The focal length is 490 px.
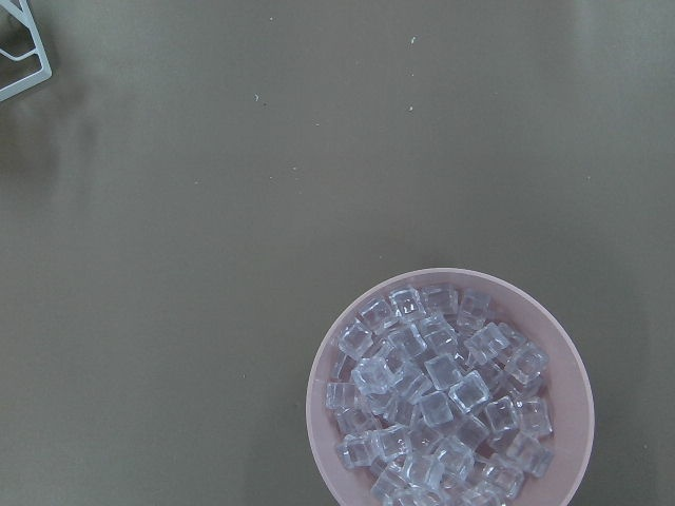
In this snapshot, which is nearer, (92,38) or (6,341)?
(6,341)

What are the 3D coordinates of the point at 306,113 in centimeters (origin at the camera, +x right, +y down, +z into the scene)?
(-3.1, -14.1, 48.4)

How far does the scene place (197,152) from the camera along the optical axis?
48.8 centimetres

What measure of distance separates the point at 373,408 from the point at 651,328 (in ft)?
0.837

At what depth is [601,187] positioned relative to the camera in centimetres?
44.8

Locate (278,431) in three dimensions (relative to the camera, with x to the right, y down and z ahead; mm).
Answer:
(-53, 159, 442)

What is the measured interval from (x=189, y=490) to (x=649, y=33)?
605 mm

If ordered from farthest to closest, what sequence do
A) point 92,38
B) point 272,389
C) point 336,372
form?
1. point 92,38
2. point 272,389
3. point 336,372

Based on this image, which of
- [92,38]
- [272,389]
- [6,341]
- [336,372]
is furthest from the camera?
[92,38]

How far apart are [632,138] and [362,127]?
25.0cm

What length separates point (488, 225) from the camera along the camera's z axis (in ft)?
1.484

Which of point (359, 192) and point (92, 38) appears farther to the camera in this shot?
point (92, 38)

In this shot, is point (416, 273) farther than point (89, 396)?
No

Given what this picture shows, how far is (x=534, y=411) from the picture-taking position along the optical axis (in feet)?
1.235

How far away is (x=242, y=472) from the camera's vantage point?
1.443 ft

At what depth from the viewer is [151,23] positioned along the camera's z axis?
1.685ft

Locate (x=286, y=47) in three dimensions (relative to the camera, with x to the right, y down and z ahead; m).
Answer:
(-0.052, -0.210, 0.496)

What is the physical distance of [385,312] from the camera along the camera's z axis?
0.378 metres

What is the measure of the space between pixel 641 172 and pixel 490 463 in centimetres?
29.3

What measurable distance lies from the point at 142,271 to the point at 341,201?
0.667 feet

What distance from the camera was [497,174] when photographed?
0.458 metres

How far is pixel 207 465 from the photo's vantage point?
443 mm

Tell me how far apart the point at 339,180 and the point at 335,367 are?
0.595 ft
